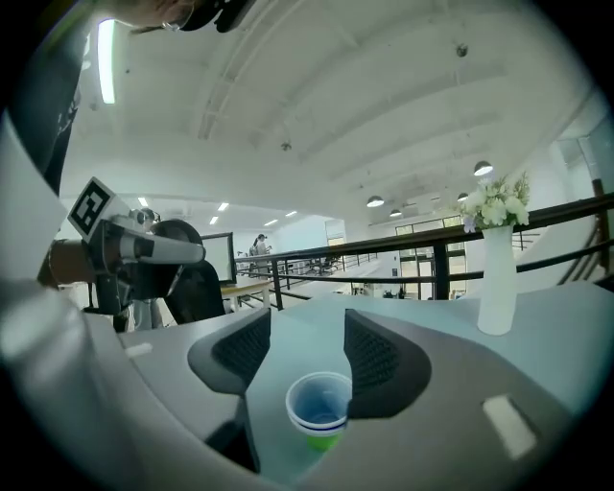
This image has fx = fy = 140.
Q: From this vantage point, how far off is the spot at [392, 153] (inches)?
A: 132.0 inches
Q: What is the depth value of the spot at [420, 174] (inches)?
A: 161.2 inches
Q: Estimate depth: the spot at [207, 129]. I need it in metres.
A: 1.900 metres
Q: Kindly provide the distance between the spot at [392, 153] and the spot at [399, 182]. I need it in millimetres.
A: 1763 millimetres
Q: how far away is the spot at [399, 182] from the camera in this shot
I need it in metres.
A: 4.735 metres
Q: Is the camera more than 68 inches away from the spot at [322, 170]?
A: Yes
